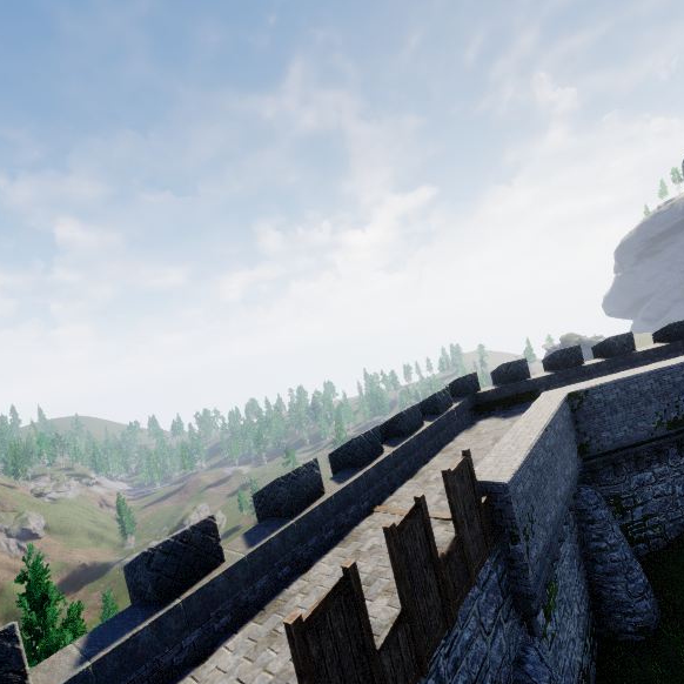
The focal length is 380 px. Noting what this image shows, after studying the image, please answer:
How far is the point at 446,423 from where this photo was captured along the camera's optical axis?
15045 millimetres

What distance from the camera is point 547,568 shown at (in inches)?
336

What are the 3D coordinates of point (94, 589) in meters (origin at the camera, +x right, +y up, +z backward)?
(-44.72, -45.13, -67.74)

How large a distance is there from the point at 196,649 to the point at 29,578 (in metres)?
8.22

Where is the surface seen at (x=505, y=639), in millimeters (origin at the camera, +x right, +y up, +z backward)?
(3416, -6212, -7485)

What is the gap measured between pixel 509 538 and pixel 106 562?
311ft

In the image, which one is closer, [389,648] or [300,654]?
[300,654]

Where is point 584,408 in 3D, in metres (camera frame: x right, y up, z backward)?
(9.35, -2.60, -14.11)

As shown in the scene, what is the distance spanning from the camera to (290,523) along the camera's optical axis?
828 cm

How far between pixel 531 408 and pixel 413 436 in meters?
4.33

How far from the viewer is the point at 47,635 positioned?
11.1m

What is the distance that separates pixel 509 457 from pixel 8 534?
333ft

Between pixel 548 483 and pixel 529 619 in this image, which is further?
pixel 548 483

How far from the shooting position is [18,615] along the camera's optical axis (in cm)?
6086

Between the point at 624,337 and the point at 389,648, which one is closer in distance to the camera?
the point at 389,648

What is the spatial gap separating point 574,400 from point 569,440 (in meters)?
1.94

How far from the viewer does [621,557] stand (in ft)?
42.4

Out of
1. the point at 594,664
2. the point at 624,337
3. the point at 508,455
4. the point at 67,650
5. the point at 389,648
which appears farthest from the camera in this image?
the point at 624,337

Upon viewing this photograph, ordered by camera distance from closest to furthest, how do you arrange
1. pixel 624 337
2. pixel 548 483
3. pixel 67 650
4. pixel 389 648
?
pixel 389 648 < pixel 67 650 < pixel 548 483 < pixel 624 337

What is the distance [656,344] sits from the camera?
63.8 ft

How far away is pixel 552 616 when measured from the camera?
9898mm

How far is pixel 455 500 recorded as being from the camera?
6756 mm

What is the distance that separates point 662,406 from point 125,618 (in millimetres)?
18328
